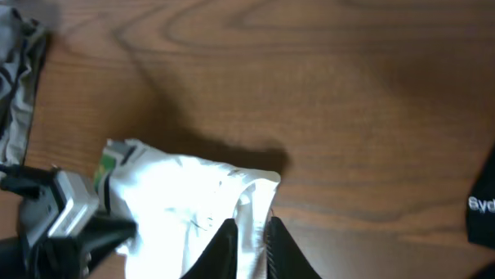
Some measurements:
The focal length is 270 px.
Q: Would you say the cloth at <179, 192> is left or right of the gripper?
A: I'd say left.
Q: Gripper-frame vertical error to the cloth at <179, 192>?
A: It's 0.099 m down.
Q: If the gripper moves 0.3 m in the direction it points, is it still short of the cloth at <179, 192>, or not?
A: no
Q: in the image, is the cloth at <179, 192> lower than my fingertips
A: No.
